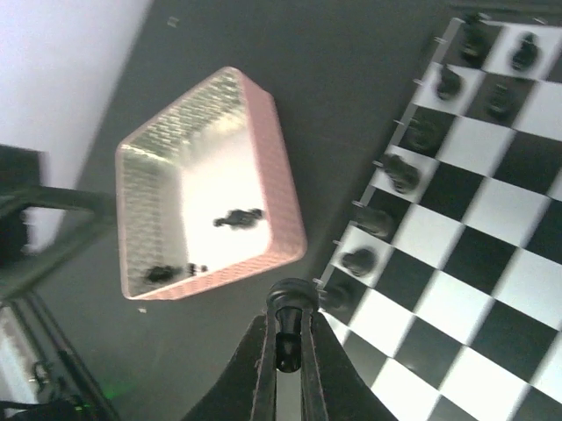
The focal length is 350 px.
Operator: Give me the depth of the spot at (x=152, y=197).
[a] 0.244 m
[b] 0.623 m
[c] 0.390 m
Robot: [c] 0.390 m
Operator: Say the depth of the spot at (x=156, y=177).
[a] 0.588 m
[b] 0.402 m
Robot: [b] 0.402 m
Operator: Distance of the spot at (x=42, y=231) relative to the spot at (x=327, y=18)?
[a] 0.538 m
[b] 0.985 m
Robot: [a] 0.538 m
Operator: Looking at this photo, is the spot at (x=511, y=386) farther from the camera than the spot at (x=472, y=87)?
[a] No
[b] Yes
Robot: [a] No
